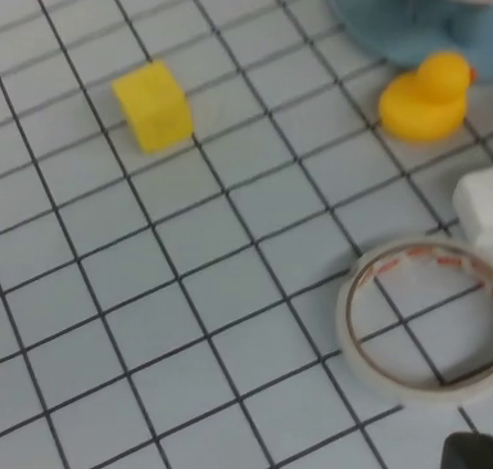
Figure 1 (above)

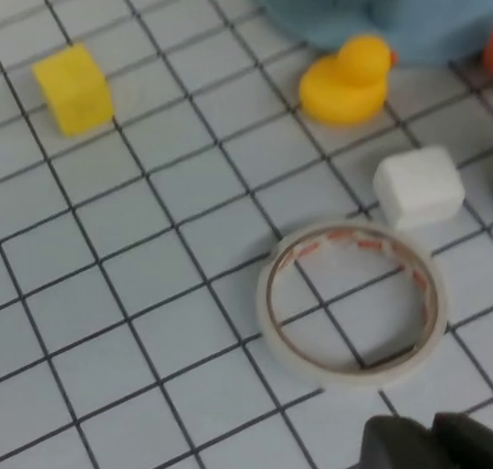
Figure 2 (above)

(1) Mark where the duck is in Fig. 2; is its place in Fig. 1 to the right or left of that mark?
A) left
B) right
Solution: B
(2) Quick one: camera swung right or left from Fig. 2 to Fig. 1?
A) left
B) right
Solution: A
